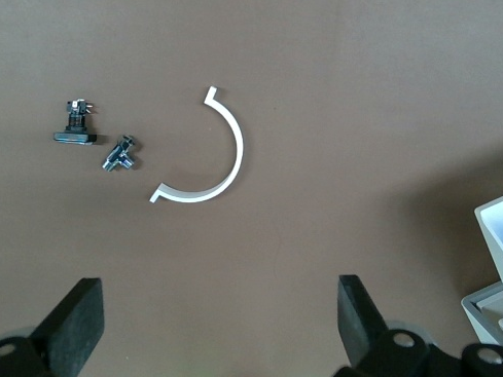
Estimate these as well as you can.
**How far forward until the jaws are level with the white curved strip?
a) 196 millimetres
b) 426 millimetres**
b

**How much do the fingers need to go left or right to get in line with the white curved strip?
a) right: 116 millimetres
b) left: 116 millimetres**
b

